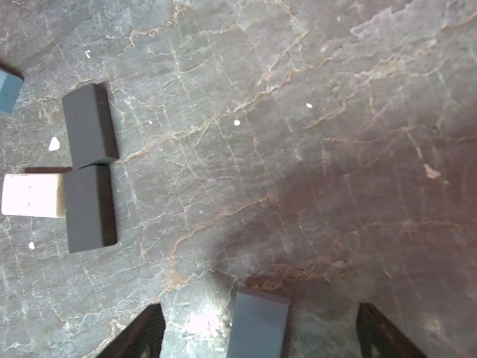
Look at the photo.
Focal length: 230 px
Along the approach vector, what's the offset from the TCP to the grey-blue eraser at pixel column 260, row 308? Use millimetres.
10
